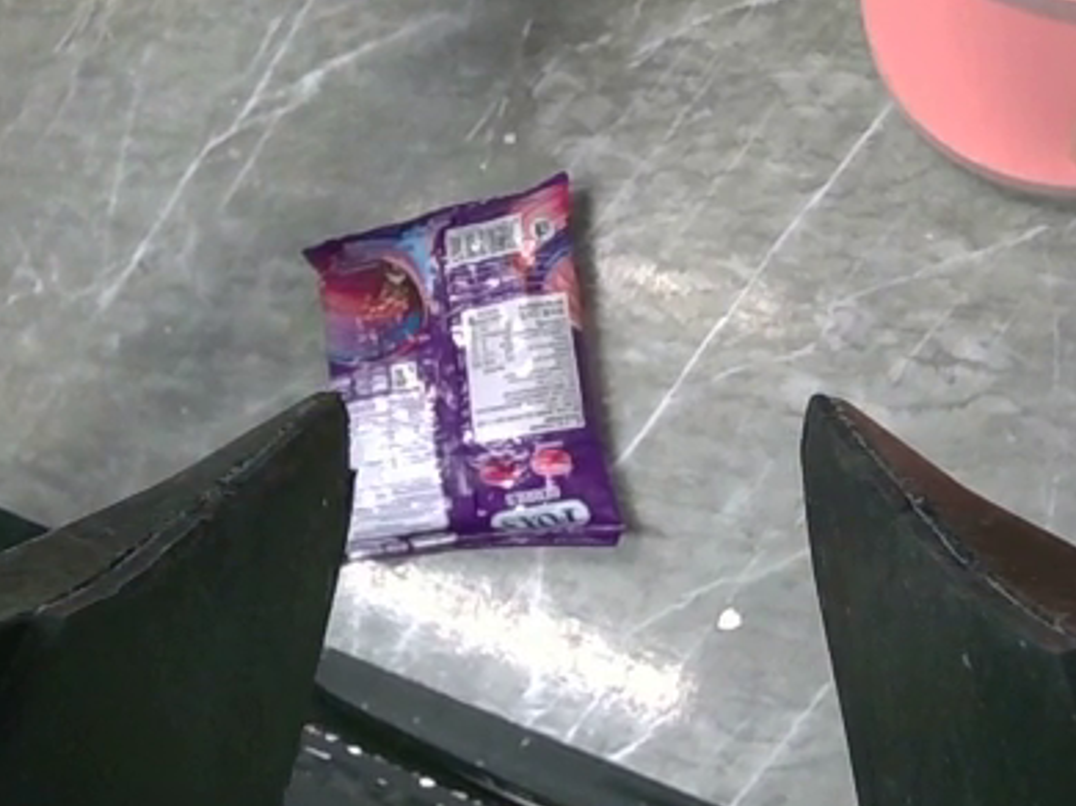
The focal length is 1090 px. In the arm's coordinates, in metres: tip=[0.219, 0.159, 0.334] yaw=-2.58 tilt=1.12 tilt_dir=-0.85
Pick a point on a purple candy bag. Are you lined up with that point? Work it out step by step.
Purple candy bag: pixel (453, 307)
Going straight down, the gripper lands at: (851, 498)
Gap right in the picture: about -0.165 m
Gap up in the picture: about 0.084 m
Picture right, in the arm's axes = (cos(yaw), sin(yaw)) = (cos(-2.58), sin(-2.58)) = (-0.846, -0.533)
Picture up, in the arm's axes = (-sin(yaw), cos(yaw)) = (0.533, -0.846)
Move = gap right * picture right + gap up * picture up = -0.165 * (-0.846, -0.533) + 0.084 * (0.533, -0.846) = (0.184, 0.017) m
Goal = tip + move = (0.219, 0.159) + (0.184, 0.017) = (0.403, 0.176) m
Distance to move = sqrt(0.184^2 + 0.017^2) = 0.185 m
Lined up (within 0.02 m)? 0.185 >= 0.02, so no
